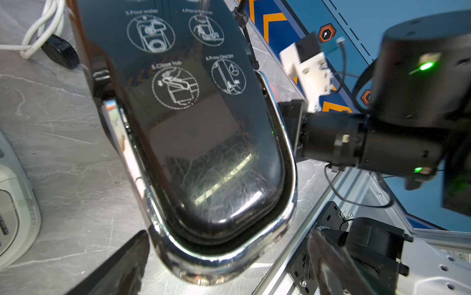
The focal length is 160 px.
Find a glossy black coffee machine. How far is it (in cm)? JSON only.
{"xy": [190, 118], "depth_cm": 8.2}
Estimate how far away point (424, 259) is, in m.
0.222
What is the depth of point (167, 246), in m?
0.070
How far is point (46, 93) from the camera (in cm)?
26.0
